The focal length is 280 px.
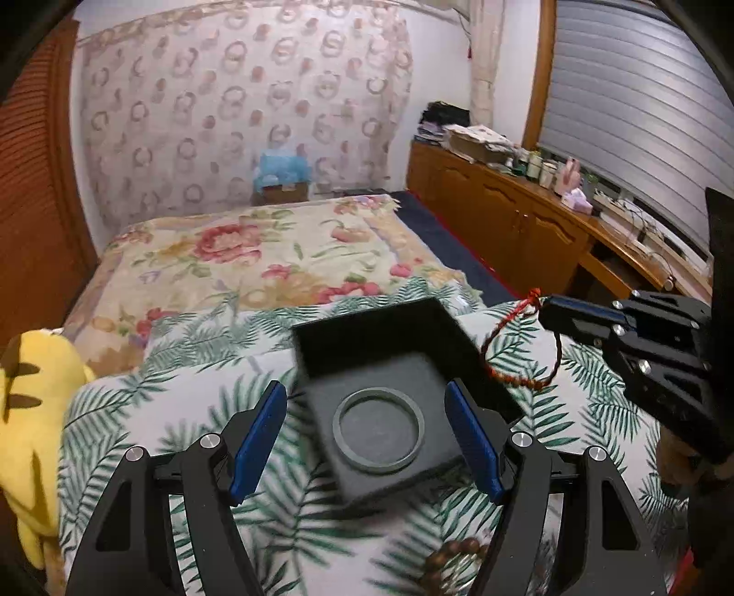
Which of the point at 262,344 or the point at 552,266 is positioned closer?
the point at 262,344

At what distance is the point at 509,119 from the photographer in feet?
4.714

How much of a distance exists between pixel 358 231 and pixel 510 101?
1.581m

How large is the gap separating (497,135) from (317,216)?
128.5 centimetres

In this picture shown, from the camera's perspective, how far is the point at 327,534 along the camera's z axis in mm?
141

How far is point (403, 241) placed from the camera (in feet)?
3.381

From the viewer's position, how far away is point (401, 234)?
1074mm

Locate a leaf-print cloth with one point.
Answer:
[183,375]

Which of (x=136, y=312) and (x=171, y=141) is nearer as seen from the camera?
(x=136, y=312)

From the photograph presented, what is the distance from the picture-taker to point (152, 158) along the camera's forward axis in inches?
47.51

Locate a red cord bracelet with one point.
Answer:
(513,353)

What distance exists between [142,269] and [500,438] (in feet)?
3.456

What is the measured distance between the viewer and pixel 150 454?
15.4cm

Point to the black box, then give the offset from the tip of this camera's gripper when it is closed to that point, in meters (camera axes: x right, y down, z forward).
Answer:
[390,390], offset (0.020, 0.029, 0.094)

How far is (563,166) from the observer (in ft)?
3.921

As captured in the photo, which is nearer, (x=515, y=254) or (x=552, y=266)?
(x=552, y=266)

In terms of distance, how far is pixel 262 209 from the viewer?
112.3 centimetres

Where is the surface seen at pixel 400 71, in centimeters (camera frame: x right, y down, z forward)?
(24.0, -170.3, 144.6)

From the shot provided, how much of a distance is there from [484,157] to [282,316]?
1.460 meters

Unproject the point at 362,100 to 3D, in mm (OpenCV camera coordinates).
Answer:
(-28, -1446, 1526)
